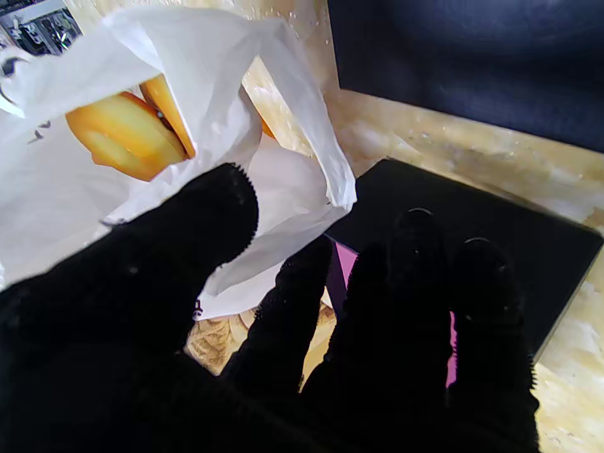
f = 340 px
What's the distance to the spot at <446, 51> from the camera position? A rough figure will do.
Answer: ~14 cm
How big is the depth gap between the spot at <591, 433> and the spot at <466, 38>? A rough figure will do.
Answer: ~12 cm
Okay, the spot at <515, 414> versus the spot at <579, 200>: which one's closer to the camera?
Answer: the spot at <515, 414>
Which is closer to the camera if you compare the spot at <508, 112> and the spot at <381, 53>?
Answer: the spot at <508, 112>
